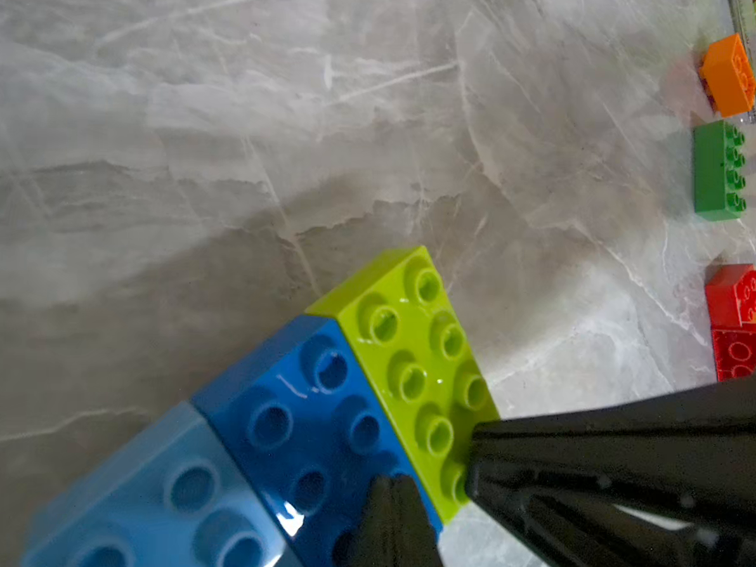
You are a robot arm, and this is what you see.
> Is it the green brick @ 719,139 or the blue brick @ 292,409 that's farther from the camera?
green brick
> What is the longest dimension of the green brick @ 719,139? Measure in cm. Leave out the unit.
6.9
